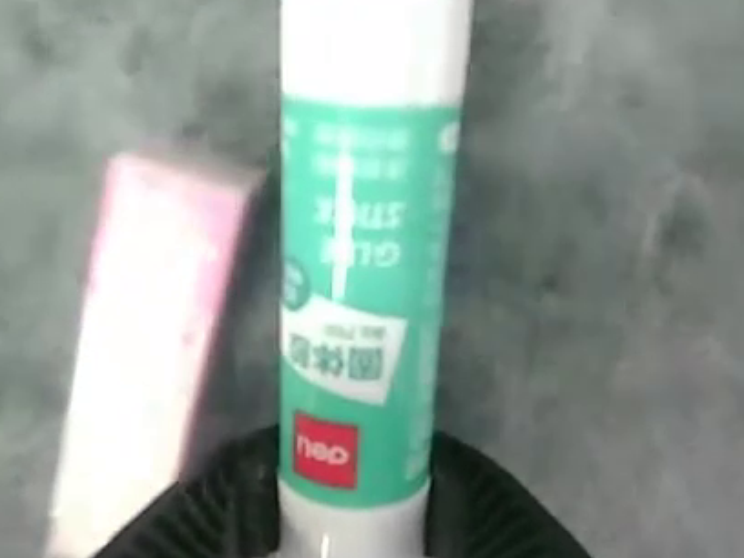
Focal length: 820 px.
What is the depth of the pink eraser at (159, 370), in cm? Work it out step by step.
Real span ≈ 1.7 cm
Endpoints: (76, 352), (205, 381)
Span in pixels = √((205 - 76)² + (381 - 352)²) = 132 px
Distance = focal length · real span / span in pixels = 820 · 1.7 / 132 = 10.6 cm
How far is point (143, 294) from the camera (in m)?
0.107
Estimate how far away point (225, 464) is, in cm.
11.7
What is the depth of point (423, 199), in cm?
9.4
